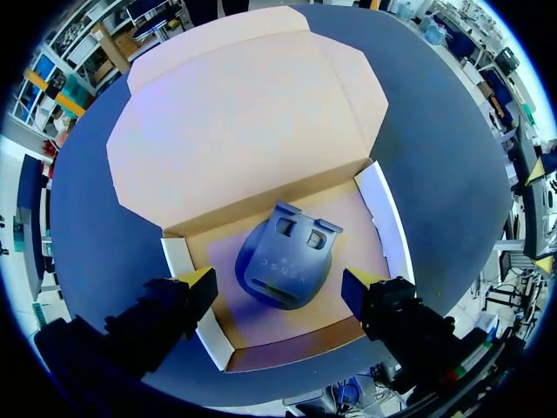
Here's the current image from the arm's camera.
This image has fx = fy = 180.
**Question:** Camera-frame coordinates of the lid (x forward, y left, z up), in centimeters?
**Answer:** (12.0, 2.5, 5.8)

